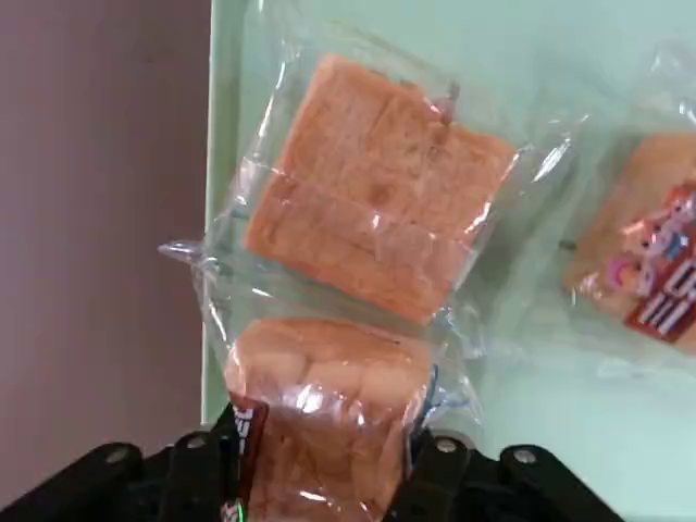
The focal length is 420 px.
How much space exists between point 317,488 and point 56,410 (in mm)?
159

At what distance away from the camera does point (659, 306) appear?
0.15 m

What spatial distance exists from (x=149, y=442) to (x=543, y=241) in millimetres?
214

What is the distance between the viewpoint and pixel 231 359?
0.457 ft

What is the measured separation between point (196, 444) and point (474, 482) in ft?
0.23

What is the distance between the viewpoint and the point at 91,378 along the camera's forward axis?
0.20m

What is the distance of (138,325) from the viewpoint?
198 mm

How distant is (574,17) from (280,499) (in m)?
0.20

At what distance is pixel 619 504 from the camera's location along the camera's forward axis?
21.9 centimetres

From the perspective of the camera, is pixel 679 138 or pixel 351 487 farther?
pixel 679 138

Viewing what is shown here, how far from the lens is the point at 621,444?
209 mm

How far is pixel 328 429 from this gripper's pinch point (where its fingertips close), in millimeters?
28

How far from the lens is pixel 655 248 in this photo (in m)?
0.15

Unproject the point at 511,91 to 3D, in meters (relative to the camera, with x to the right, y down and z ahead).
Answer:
(0.066, -0.072, 0.171)

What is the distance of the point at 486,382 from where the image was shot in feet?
0.66

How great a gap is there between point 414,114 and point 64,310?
18.1cm

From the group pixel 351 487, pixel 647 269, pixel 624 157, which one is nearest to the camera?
pixel 351 487

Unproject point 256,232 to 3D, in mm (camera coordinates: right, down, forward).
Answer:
(-35, -13, 156)

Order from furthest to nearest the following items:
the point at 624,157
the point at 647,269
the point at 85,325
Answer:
1. the point at 85,325
2. the point at 624,157
3. the point at 647,269

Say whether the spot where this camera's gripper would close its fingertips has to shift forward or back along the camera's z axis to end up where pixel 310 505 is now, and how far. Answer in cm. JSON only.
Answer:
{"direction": "back", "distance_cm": 2.9}

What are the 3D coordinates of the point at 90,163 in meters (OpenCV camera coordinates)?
(-0.112, -0.045, 0.182)

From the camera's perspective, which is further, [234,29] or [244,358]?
[234,29]

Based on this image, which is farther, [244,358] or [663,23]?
[663,23]

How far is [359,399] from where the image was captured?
13.1cm

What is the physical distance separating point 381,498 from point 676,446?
176mm

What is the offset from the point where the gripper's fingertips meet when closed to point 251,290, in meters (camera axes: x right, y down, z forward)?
(-0.038, -0.039, 0.043)

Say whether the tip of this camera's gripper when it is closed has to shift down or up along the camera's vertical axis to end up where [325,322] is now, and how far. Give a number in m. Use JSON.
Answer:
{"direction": "up", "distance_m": 0.030}
